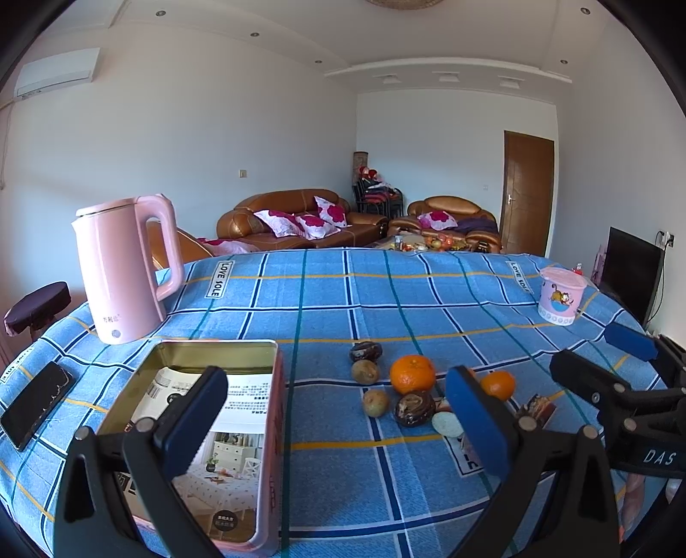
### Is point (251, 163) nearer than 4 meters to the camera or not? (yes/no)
Yes.

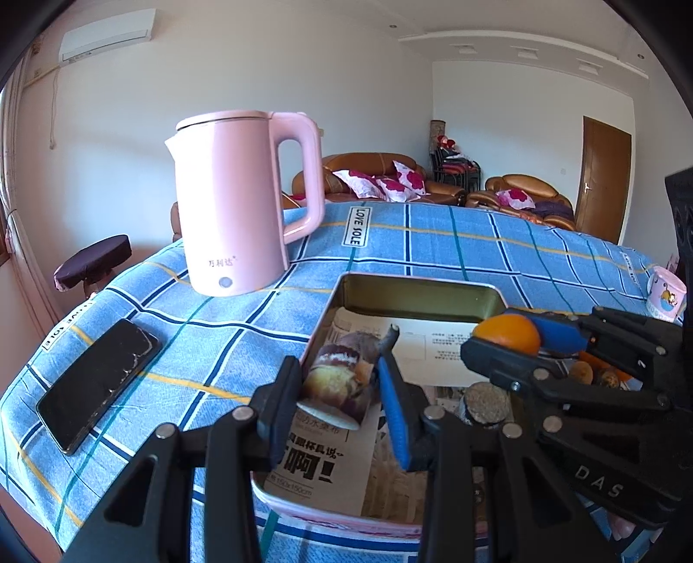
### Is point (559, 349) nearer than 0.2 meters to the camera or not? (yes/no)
Yes.

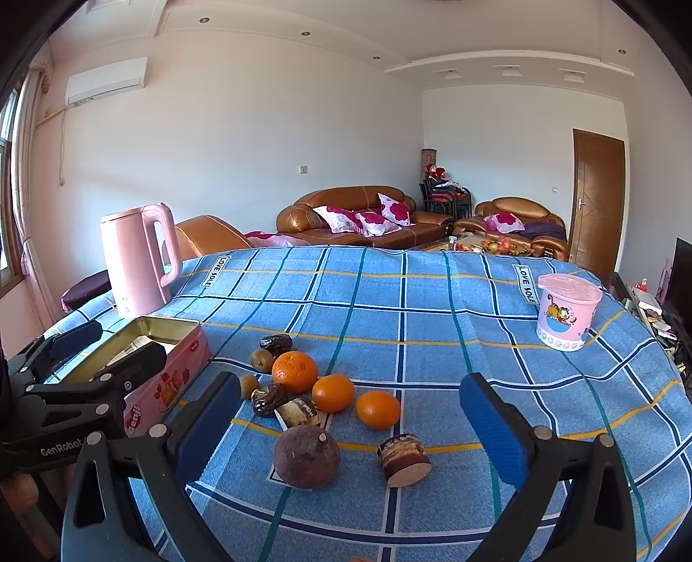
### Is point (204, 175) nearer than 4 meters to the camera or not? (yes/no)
Yes.

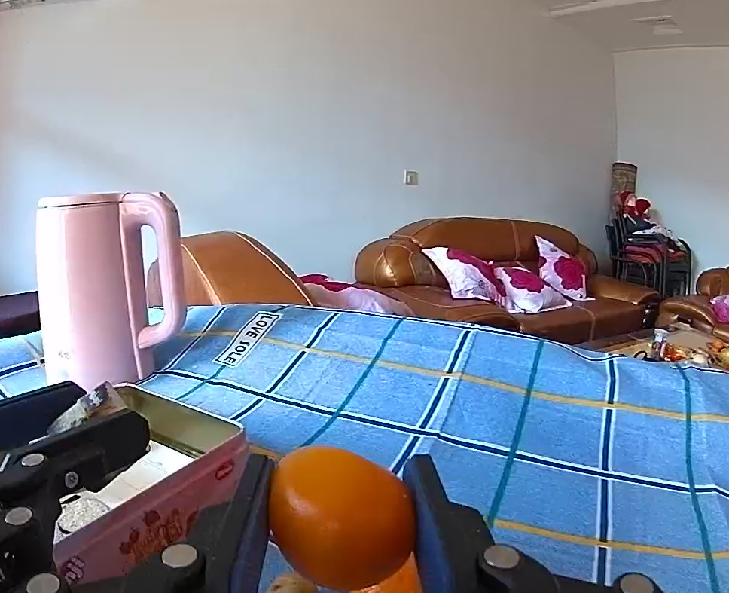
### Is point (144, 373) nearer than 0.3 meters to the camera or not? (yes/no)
No.

